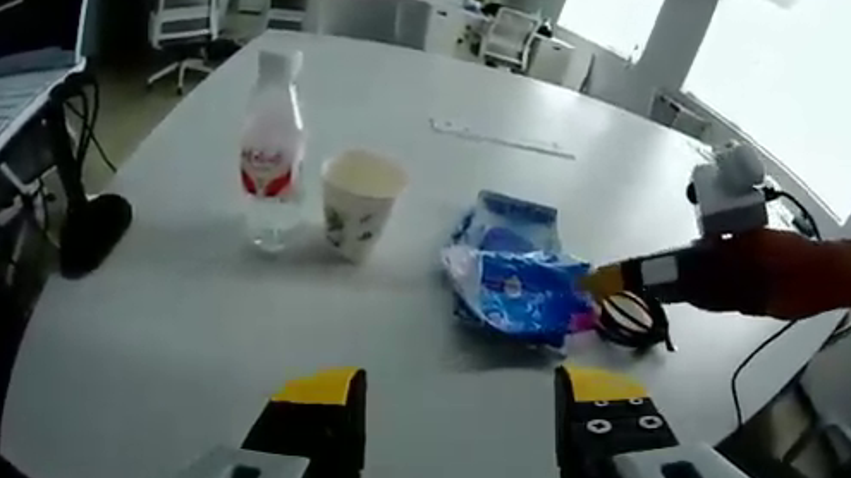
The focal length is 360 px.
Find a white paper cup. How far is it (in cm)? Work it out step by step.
Position in the image: (365, 181)
Opposite edges: (330, 242), (375, 155)
Size in pixels = sqrt((375 - 330)**2 + (242 - 155)**2) = 98 px
True size ~ 8.6 cm
Depth = focal length * true size / size in pixels = 360 * 8.6 / 98 = 31.6 cm
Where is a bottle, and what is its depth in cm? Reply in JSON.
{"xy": [272, 138], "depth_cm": 23.2}
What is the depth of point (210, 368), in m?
0.19
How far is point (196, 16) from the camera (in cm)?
169.7
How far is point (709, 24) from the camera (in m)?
2.15
